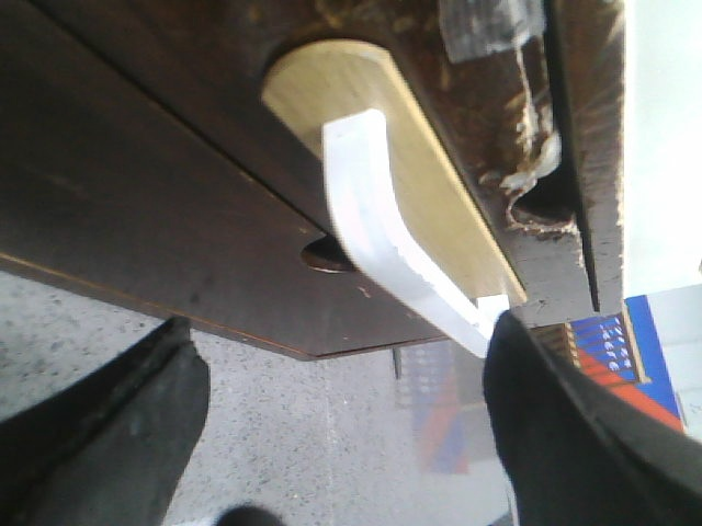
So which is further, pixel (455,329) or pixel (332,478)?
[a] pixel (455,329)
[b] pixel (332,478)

b

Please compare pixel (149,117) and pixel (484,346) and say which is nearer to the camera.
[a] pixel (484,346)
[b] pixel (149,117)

b

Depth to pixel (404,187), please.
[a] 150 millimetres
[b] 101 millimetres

a

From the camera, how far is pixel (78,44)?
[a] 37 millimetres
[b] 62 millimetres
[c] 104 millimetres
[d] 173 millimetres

c

